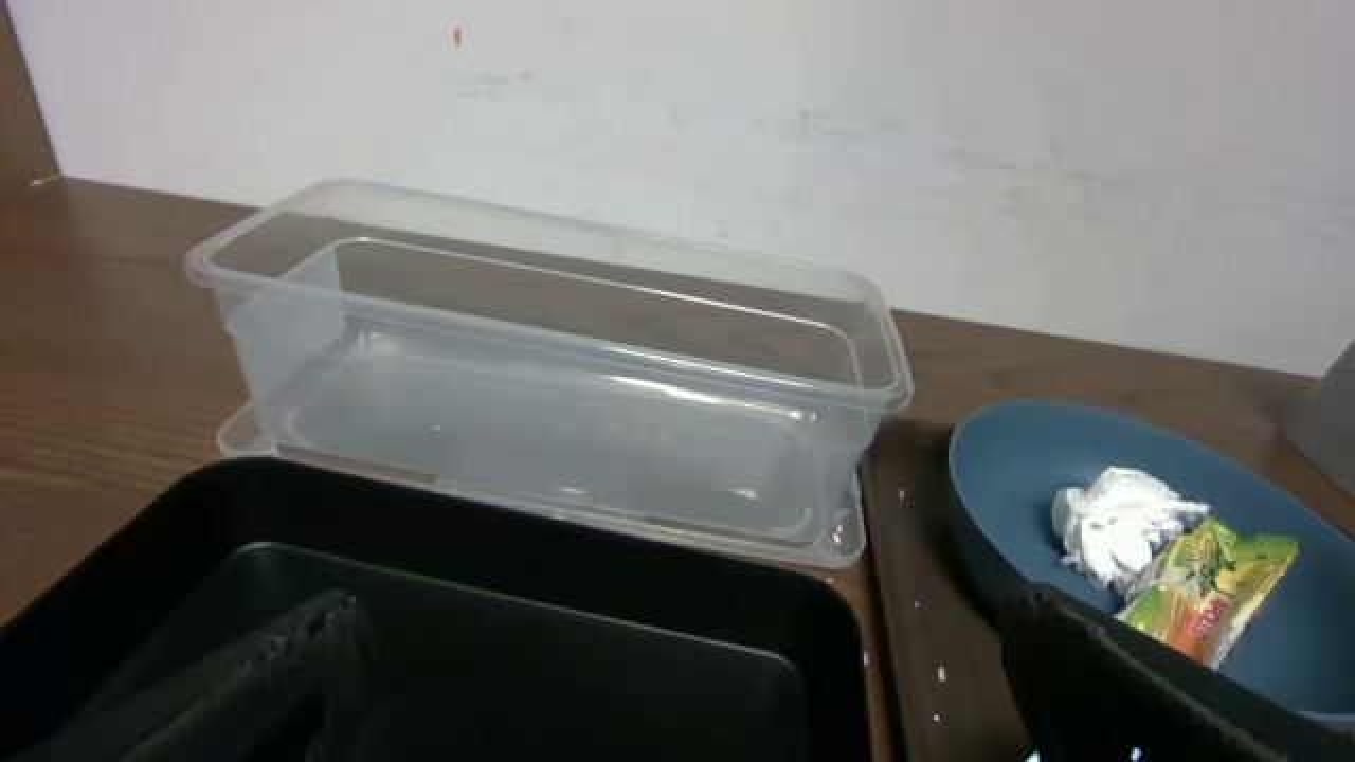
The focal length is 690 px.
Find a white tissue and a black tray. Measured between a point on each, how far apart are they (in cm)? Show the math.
White tissue: at (1123, 517), depth: about 34.6 cm
Black tray: at (615, 646), depth: about 28.0 cm
Offset in the image plane: about 25.4 cm
Depth offset = 34.6 - 28.0 = 6.6 cm
Distance = sqrt(offset in the image plane^2 + depth offset^2) = sqrt(25.4^2 + 6.6^2) = 26.2 cm
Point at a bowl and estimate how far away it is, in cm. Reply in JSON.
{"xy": [1032, 447], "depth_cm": 39.8}
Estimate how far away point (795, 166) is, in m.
0.562
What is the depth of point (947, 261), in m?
0.596
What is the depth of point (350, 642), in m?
0.094
